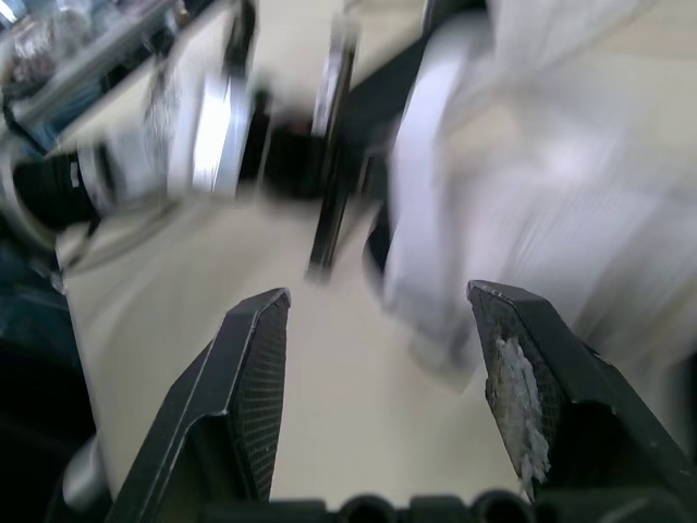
the point at <615, 45> observed depth (cm)	24.6
measured depth of the point at <492, 354> (cm)	8.7
the point at <469, 283> z distance from camera (cm)	10.6
